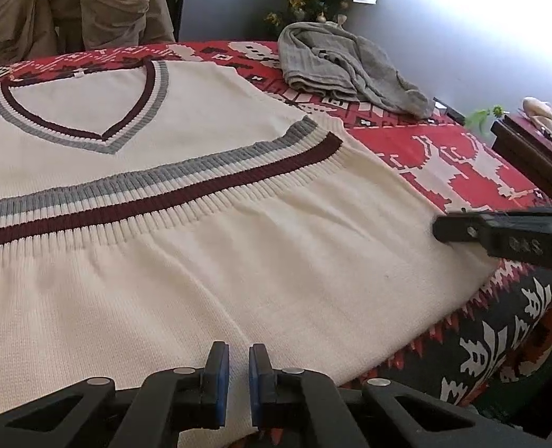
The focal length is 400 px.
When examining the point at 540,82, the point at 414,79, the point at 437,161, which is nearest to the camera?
the point at 437,161

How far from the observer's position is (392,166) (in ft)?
1.152

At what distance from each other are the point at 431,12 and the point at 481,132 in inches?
17.03

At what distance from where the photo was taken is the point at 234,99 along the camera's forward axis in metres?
0.378

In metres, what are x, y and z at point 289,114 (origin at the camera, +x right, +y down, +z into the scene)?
(0.014, -0.106, 0.369)

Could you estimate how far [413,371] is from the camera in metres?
0.184

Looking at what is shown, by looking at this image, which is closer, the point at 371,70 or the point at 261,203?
the point at 261,203

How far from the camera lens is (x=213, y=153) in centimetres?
28.5

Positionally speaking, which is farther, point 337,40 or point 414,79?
point 414,79

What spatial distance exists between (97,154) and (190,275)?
13.7 centimetres

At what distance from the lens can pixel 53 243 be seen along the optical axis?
18.1 centimetres

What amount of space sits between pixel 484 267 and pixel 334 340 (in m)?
0.146

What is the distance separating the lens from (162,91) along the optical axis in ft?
1.209

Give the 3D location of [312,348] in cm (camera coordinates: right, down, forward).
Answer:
(1.8, 5.7, 17.5)

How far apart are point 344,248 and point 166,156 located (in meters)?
0.142

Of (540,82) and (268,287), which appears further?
(540,82)

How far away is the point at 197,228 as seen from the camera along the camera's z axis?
21.6cm

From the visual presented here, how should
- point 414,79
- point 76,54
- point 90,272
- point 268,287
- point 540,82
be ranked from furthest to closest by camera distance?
point 414,79 > point 540,82 > point 76,54 > point 268,287 > point 90,272

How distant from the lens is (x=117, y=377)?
0.460 feet

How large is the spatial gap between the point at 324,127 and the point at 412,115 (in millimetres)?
203

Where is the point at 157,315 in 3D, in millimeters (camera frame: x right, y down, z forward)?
(-53, 41, 167)

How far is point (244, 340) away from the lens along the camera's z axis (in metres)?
0.170
